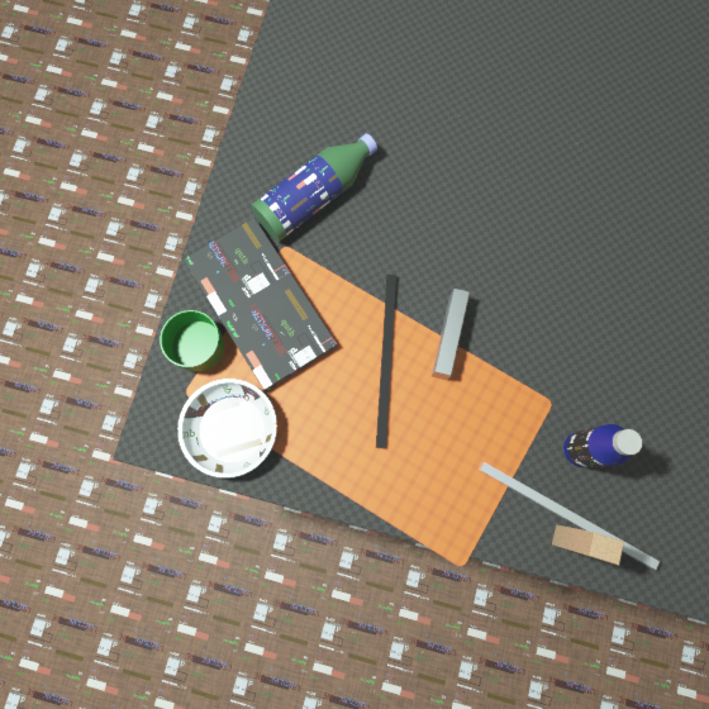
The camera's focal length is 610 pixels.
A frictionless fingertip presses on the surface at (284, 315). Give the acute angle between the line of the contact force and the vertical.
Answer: Approx. 0°.
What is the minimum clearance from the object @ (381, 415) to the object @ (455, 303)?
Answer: Approx. 6 cm.
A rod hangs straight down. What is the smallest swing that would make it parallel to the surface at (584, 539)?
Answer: Approx. 0°.
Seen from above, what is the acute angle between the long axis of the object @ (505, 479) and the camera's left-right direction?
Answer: Approx. 30°.
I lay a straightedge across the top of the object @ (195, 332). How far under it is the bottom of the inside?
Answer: Approx. 5 cm.
